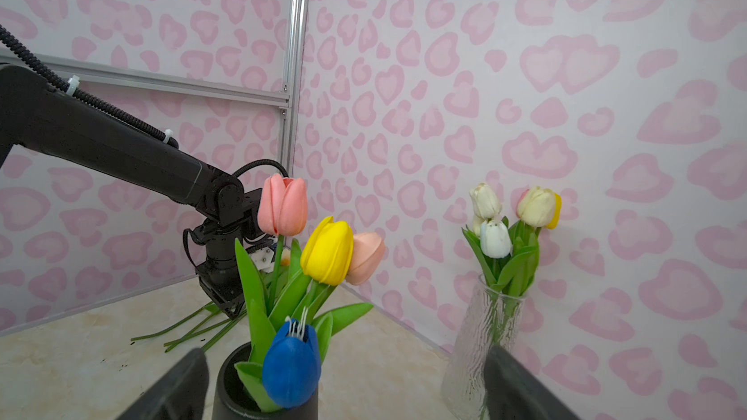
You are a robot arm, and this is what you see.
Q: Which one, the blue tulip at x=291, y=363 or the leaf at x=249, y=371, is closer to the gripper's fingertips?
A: blue tulip
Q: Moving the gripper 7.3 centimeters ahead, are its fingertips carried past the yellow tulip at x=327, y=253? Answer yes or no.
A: No.
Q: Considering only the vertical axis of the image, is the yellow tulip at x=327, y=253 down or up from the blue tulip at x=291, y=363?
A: up
